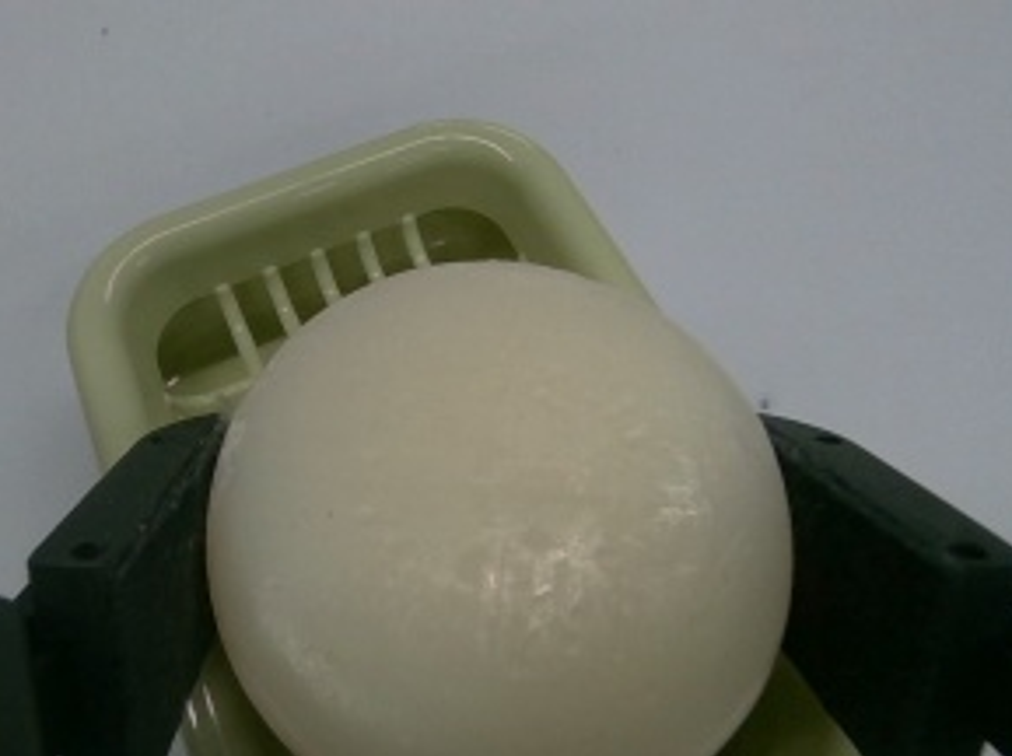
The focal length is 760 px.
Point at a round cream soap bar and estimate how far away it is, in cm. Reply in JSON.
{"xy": [498, 526], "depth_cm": 7.1}
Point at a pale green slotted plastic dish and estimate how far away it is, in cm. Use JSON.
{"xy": [446, 194], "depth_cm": 13.3}
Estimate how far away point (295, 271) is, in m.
0.133
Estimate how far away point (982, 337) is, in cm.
14.9
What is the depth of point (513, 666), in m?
0.068
